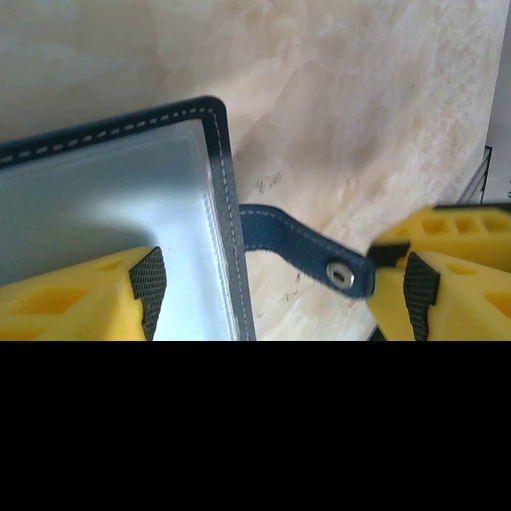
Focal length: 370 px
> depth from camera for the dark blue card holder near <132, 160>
85 mm
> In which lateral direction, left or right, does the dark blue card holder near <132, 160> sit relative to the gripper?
left
